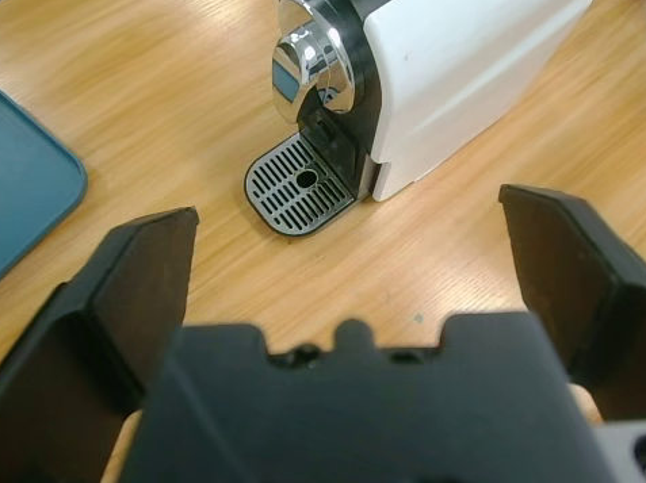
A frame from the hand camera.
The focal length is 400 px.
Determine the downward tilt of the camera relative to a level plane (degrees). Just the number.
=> 76
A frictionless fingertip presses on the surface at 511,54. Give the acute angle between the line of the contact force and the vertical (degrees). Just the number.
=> 84
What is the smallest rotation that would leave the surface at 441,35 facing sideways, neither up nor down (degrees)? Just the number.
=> 29
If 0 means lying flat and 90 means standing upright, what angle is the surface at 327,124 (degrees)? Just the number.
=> 89
